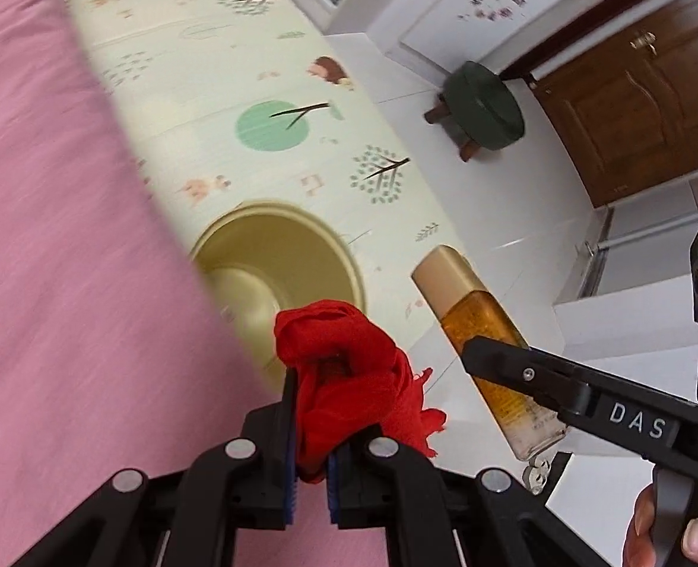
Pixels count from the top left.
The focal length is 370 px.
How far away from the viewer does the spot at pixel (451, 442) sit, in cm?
98.4 cm

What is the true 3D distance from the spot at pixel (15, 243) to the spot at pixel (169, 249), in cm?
10.5 cm

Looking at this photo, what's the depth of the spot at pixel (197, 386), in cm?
19.5 cm

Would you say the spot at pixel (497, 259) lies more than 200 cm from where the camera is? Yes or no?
No

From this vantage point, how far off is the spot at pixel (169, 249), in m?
0.215 m

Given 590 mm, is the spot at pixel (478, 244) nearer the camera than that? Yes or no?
No

